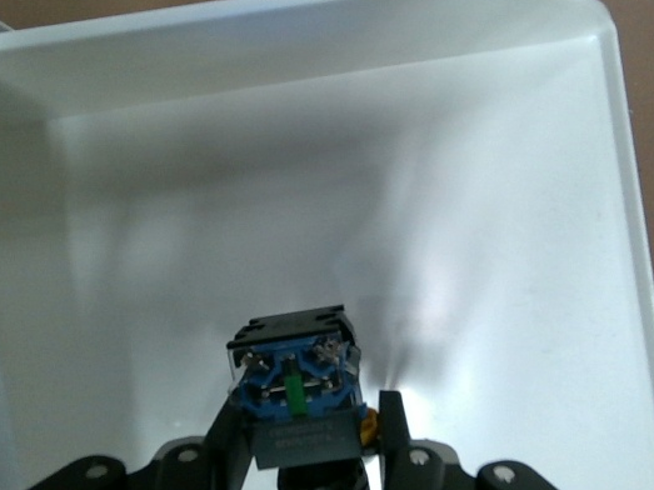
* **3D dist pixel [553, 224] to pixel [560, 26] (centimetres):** 8.4
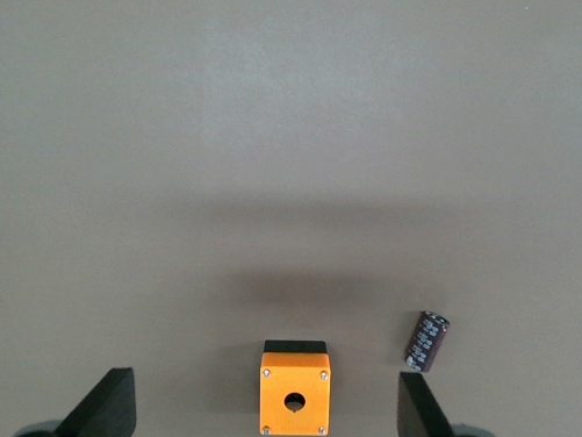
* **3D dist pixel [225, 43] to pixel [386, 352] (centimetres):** 38.3
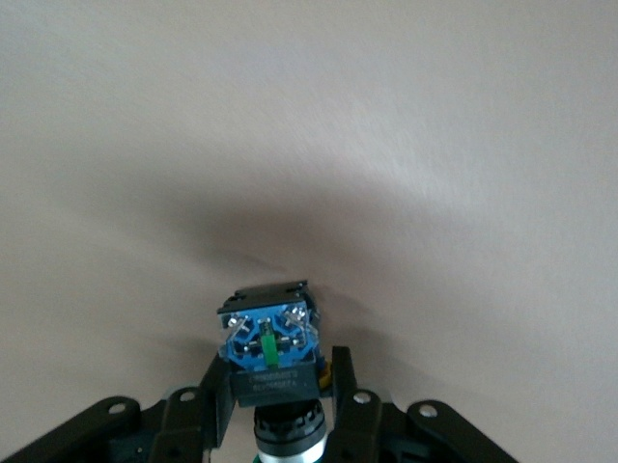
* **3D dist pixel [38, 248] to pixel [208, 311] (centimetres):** 8.1
